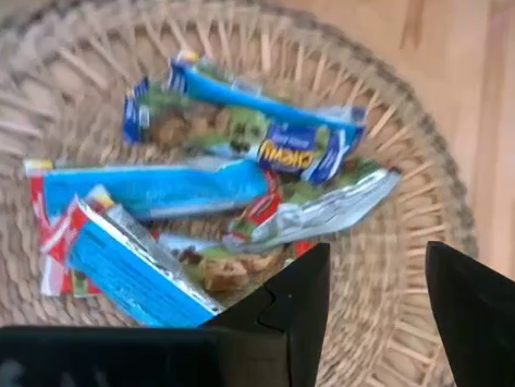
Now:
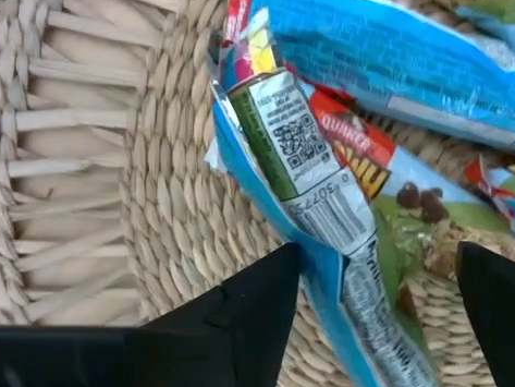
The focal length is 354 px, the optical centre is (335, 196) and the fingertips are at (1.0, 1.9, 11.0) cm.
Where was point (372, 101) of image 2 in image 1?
[141, 215]
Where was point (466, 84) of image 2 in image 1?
[188, 189]
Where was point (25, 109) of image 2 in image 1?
out of view
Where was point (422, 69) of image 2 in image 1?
[160, 190]
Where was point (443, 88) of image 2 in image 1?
[177, 195]
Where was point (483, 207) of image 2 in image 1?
[219, 246]
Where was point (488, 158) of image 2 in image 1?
[227, 217]
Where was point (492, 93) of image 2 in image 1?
[206, 188]
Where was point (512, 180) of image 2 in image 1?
[235, 225]
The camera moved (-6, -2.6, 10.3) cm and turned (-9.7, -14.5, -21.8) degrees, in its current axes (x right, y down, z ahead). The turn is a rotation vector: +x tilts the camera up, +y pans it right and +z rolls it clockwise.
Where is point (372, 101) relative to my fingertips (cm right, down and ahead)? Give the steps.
Same point in image 1: (141, 215)
Lens distortion: small
Without the rotation = (141, 215) rotated by (9.7, 14.5, 21.8) degrees = (258, 105)
Shift in x = 258 - 372 = -114 px
Pixels from centre = 258 - 335 = -77 px
Depth = (focal length · move right - pixels from centre · move ahead) / shift = (354 · (-6) - (-77) · 10.3) / (-114) = (-2124 - (-793.1)) / (-114) = -1330.9 / (-114) = 11.7 cm
Right of the camera = (x - centre x) · depth / focal length = (372 - 335) · 11.7 / 354 = 1.2 cm
Down from the camera = (y - centre y) · depth / focal length = (101 - 196) · 11.7 / 354 = -3.1 cm
Offset = (right, down, depth) - fingertips = (1.2, -3.1, 11.7) - (1.0, 1.9, 11.0) = (0.2, -5.0, 0.7) cm
Would closing now pinch that exact spot? no
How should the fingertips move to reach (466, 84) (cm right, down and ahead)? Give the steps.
Same point in image 1: (188, 189)
Lens distortion: small
Without the rotation = (188, 189) rotated by (9.7, 14.5, 21.8) degrees = (304, 96)
Shift in x = 304 - 466 = -162 px
Pixels from centre = 304 - 335 = -31 px
Depth = (focal length · move right - pixels from centre · move ahead) / shift = (354 · (-6) - (-31) · 10.3) / (-162) = (-2124 - (-319.3)) / (-162) = -1804.7 / (-162) = 11.1 cm
Right of the camera = (x - centre x) · depth / focal length = (466 - 335) · 11.1 / 354 = 4.1 cm
Down from the camera = (y - centre y) · depth / focal length = (84 - 196) · 11.1 / 354 = -3.5 cm
Offset = (right, down, depth) - fingertips = (4.1, -3.5, 11.1) - (1.0, 1.9, 11.0) = (3.1, -5.4, 0.1) cm
Would closing now pinch that exact spot? no
